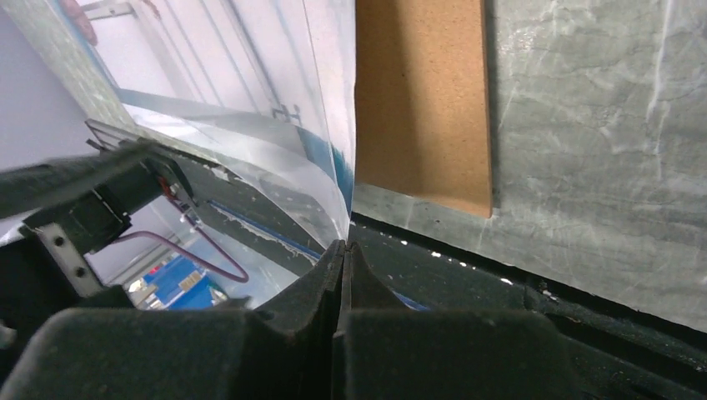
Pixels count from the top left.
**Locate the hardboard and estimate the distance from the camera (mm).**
x=421, y=100, 132 mm

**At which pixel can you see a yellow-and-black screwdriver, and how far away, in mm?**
Yellow-and-black screwdriver not found.

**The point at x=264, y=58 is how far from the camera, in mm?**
176 mm.

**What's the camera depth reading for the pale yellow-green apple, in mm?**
Not visible.

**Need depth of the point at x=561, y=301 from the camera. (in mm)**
153 mm.

